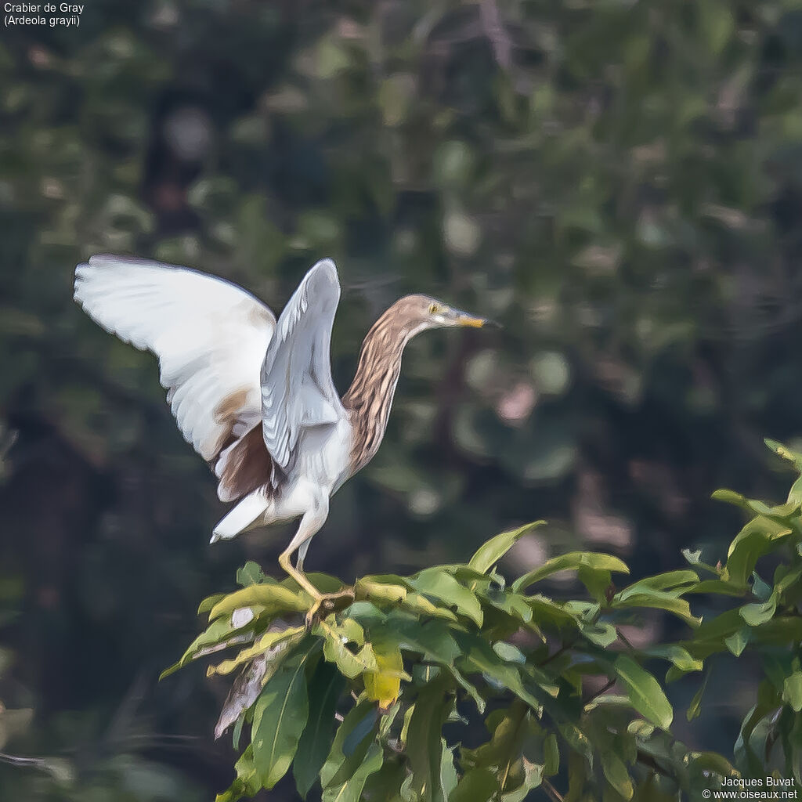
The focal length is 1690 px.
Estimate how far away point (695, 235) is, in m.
2.21
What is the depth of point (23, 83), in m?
2.14
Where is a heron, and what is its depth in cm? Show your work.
Pixel: (261, 383)
Endpoints: (91, 258), (366, 460)
Apparent size = sqrt((366 - 91)^2 + (460 - 258)^2) = 341 px
Actual size: about 34.0 cm
Depth = focal length * actual size / apparent size = 1690 * 34.0 / 341 = 168.5 cm
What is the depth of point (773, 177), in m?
2.24
